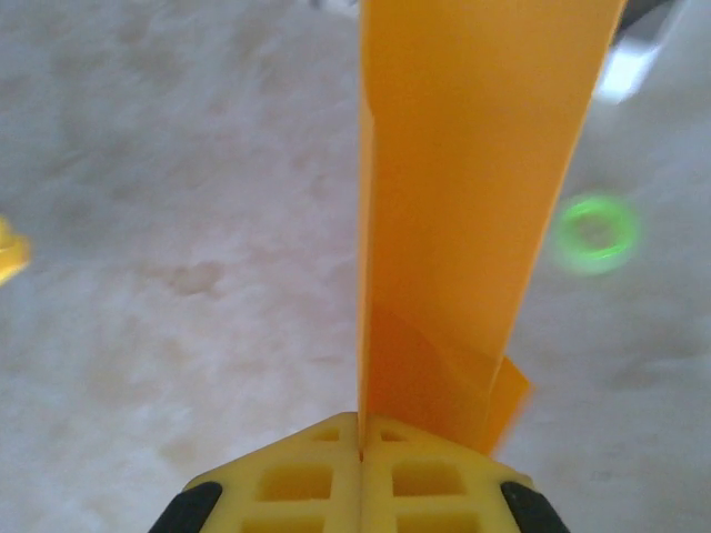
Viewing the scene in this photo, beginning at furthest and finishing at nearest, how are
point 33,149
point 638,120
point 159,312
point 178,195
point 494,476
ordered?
point 33,149 > point 178,195 > point 159,312 > point 638,120 > point 494,476

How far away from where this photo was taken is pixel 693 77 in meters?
0.262

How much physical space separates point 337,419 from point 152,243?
0.290m

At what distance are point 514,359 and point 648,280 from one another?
0.273 feet

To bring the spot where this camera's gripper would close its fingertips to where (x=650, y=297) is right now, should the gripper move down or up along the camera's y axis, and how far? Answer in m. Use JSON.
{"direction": "up", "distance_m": 0.022}

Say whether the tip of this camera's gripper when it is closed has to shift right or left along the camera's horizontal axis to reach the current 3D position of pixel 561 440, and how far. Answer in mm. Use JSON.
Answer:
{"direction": "right", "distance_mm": 105}

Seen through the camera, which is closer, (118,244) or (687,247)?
(687,247)

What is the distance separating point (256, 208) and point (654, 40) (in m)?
0.263

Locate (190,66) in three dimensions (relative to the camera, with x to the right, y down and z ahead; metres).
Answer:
(-0.144, -0.179, 0.378)

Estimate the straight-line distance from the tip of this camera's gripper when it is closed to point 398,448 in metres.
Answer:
0.021

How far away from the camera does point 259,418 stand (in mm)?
266

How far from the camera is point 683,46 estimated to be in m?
0.269

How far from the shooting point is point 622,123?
264 mm

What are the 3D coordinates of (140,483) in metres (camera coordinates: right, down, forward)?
(-0.136, 0.134, 0.273)

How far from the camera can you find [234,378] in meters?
0.278

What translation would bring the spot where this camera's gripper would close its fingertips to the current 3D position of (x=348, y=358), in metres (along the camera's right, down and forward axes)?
(-0.005, 0.017, 0.170)

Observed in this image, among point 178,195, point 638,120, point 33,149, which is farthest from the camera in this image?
point 33,149

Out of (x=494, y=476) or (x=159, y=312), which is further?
(x=159, y=312)

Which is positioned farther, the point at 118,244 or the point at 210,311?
the point at 118,244

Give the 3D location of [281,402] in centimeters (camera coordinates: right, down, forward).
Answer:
(-4.5, 8.0, 26.6)

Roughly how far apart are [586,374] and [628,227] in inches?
3.41

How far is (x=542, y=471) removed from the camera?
220 millimetres

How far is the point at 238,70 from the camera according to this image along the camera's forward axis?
36.2cm

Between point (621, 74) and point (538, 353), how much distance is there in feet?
0.573

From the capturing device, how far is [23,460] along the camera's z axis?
0.983 ft

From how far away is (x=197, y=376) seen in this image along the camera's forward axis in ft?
0.936

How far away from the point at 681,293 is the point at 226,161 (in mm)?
307
